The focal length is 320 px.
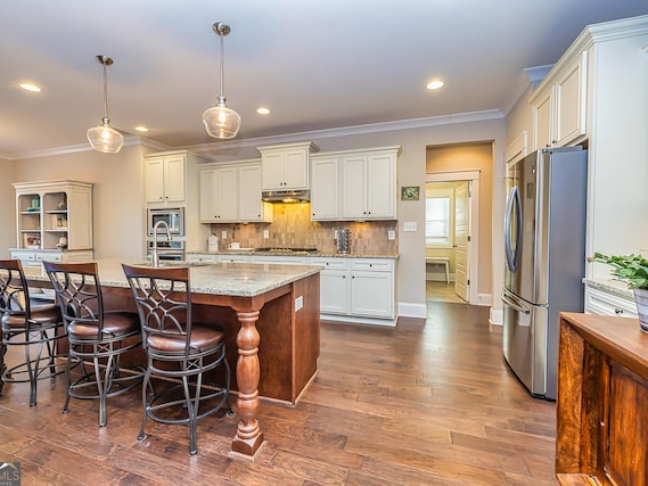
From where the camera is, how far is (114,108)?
3701mm

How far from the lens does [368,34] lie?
7.92ft

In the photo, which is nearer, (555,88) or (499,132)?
(555,88)

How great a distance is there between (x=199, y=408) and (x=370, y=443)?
1.12 metres

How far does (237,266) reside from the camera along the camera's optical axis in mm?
2636

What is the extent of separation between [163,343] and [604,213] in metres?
2.75

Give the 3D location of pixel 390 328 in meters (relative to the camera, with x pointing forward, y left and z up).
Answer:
(3.87, -0.79, -1.03)

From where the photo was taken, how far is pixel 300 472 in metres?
1.53

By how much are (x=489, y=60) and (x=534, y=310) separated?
84.2 inches

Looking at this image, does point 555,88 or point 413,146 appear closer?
point 555,88

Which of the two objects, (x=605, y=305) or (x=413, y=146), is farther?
(x=413, y=146)

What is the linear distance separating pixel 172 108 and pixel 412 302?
3.94 m

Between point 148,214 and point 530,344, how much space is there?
5.13 metres

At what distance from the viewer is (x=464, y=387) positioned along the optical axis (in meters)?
2.41

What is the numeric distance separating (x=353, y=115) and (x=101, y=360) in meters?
3.75

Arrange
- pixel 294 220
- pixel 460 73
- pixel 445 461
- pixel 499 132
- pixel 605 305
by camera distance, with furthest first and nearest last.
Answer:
pixel 294 220, pixel 499 132, pixel 460 73, pixel 605 305, pixel 445 461

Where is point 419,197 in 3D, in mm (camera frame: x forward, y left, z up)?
(4364, -1289, 619)

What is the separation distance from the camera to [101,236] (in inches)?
206

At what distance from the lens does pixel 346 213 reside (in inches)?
170

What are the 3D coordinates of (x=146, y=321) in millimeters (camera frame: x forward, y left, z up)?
(1791, 1020, -450)

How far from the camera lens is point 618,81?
2052mm

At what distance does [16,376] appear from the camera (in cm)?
245

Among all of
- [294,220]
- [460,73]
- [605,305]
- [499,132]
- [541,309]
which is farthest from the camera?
[294,220]
